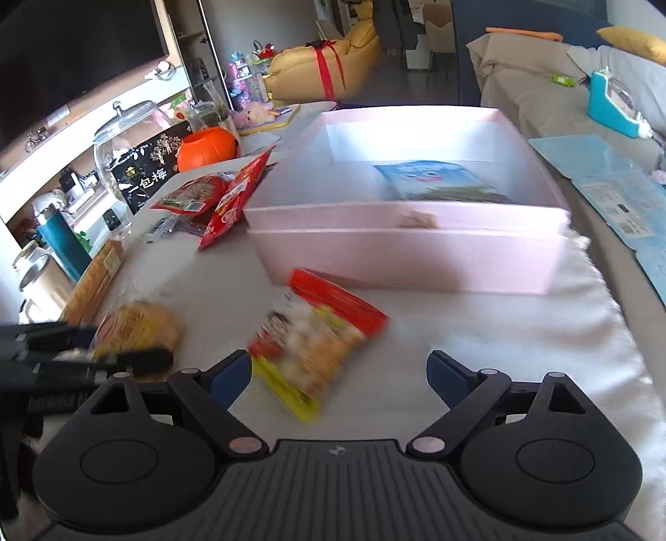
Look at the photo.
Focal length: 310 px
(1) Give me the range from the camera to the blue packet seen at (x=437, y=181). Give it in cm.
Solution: 24.4 centimetres.
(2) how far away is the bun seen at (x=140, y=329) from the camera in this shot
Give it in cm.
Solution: 18.6 centimetres.
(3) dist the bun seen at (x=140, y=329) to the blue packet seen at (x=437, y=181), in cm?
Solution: 26.0 centimetres.
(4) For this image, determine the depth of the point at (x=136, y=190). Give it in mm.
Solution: 649 millimetres.
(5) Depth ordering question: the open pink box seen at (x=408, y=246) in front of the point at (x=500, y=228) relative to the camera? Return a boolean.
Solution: False
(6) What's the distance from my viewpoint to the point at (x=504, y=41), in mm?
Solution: 1001 millimetres.
